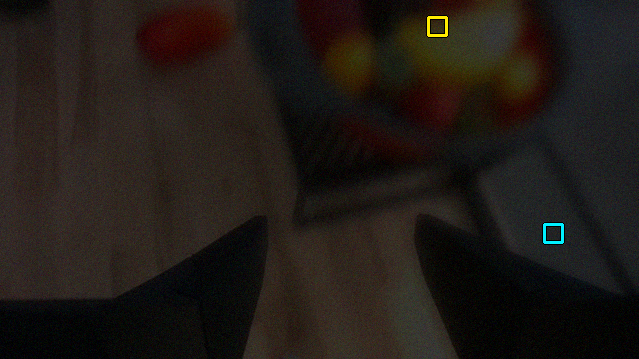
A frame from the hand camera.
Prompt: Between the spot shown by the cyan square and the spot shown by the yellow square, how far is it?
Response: 59.8 in

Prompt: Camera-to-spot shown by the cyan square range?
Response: 53.3 in

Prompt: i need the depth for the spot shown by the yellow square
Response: 7.6 in

